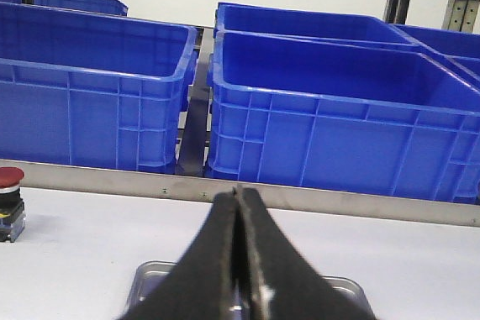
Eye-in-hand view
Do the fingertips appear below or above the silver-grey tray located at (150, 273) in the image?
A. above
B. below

A

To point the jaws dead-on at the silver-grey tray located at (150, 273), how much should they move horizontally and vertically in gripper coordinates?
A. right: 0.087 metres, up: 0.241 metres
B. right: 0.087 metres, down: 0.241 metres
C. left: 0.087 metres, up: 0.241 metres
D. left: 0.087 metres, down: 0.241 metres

D

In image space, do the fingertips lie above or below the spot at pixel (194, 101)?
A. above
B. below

B

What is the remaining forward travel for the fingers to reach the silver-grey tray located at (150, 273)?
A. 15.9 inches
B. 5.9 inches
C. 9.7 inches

C

